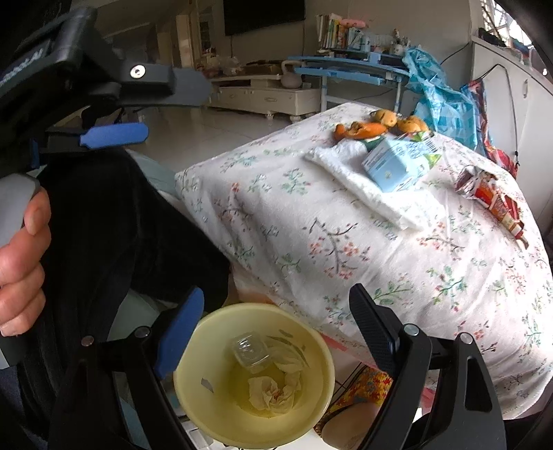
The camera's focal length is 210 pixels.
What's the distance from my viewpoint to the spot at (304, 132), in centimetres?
~31.9 centimetres
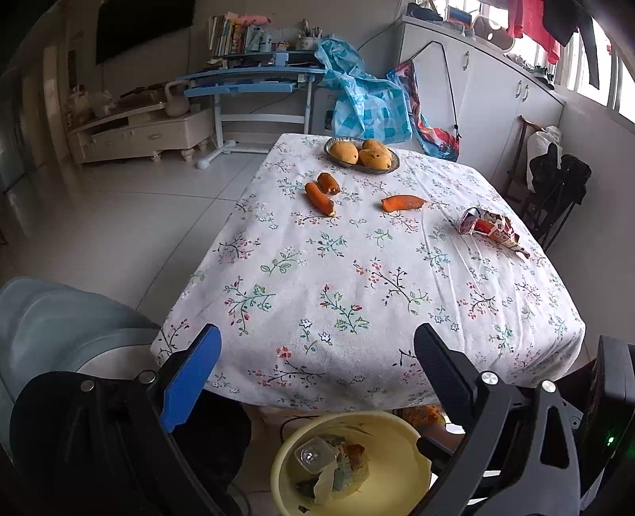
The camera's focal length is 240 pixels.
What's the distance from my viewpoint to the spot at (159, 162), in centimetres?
~137.1 centimetres
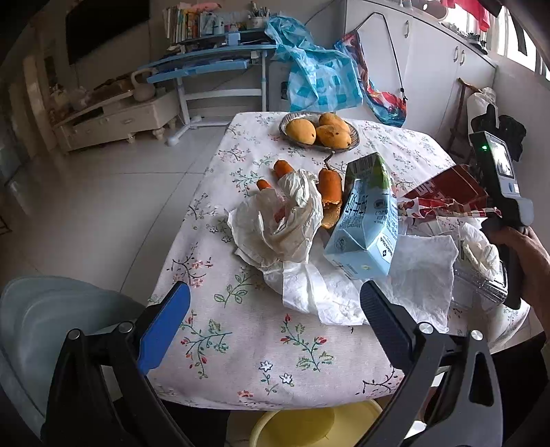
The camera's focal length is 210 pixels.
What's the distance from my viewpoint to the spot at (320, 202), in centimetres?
~16.7 centimetres
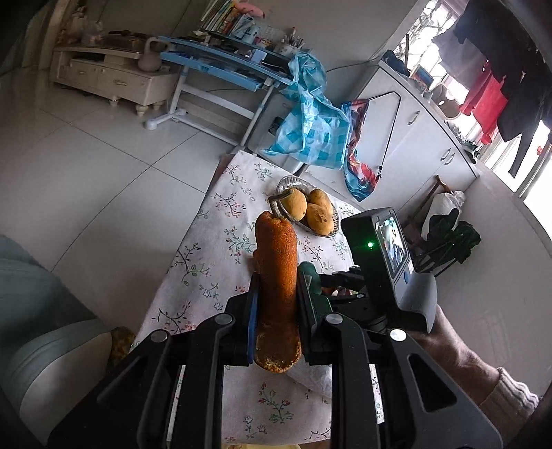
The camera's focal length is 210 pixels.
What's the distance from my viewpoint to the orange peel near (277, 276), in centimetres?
~10.2 centimetres
